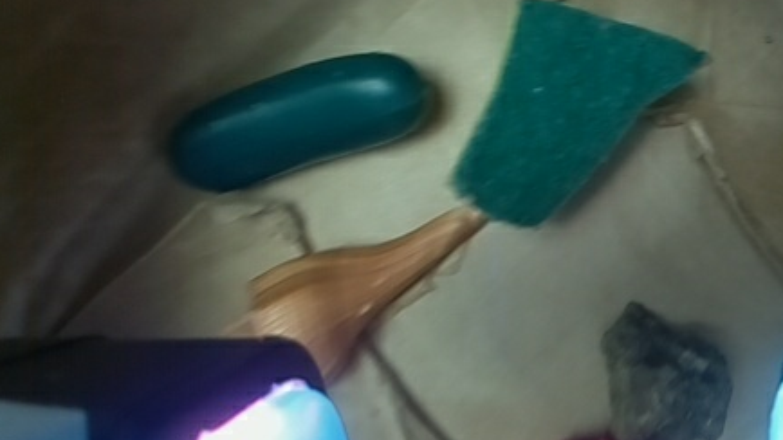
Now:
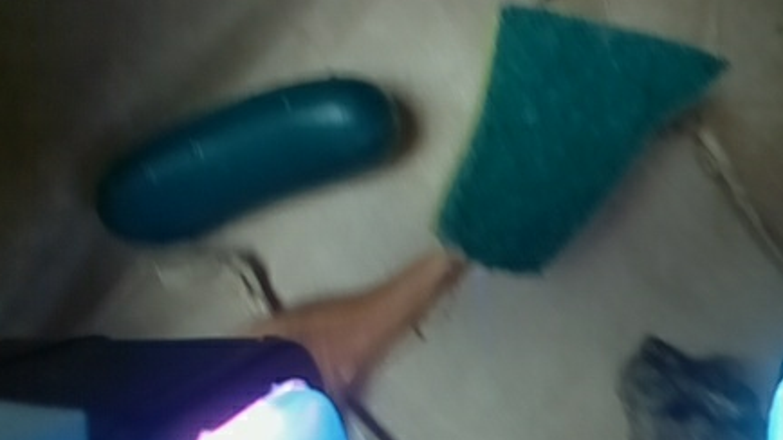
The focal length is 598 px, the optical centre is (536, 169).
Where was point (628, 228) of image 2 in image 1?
[622, 204]
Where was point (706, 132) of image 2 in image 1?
[694, 123]
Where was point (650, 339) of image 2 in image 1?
[633, 304]
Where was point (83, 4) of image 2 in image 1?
out of view
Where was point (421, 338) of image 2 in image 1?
[431, 286]
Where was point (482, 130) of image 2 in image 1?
[496, 98]
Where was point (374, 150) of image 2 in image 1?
[406, 117]
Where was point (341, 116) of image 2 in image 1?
[380, 86]
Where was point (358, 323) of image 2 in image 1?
[380, 266]
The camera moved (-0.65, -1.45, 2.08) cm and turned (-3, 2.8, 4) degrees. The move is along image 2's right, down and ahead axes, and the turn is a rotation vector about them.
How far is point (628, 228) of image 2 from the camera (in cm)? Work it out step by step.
Same point in image 1: (622, 204)
Lens distortion: small
Without the rotation = (622, 204) rotated by (3, -2.8, -4) degrees = (593, 168)
Disparity in y = 168 - 228 = -60 px
Pixels from centre = 168 - 169 = -1 px
Depth = (focal length × move down - pixels from centre × move ahead) / disparity = (598 × (-1.45) - (-1) × 2.08) / (-60) = (-867.1 - (-2.08)) / (-60) = -865.02 / (-60) = 14.4 cm
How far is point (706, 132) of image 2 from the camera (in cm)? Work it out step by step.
Same point in image 1: (694, 123)
Lens distortion: small
Without the rotation = (694, 123) rotated by (3, -2.8, -4) degrees = (659, 82)
Disparity in y = 82 - 132 = -50 px
Pixels from centre = 82 - 169 = -87 px
Depth = (focal length × move down - pixels from centre × move ahead) / disparity = (598 × (-1.45) - (-87) × 2.08) / (-50) = (-867.1 - (-180.96)) / (-50) = -686.14 / (-50) = 13.7 cm
